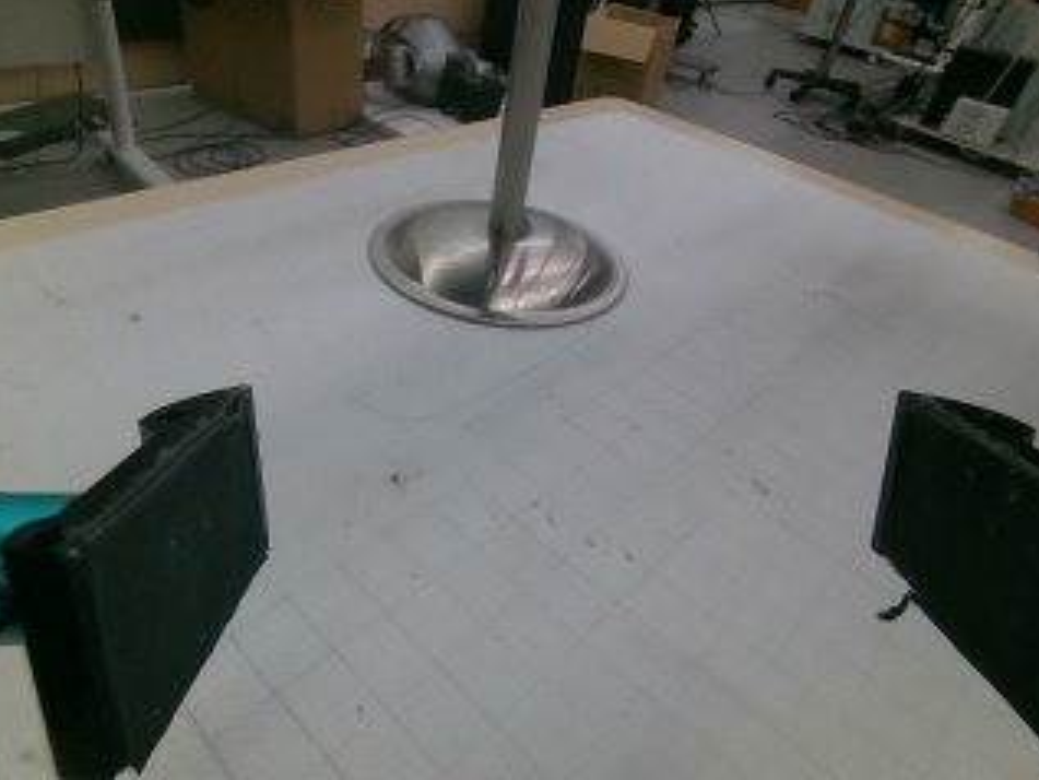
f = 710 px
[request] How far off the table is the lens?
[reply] 19.5 centimetres
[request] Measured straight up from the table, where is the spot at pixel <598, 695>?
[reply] 0.0 centimetres
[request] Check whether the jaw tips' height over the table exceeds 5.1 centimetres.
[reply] yes
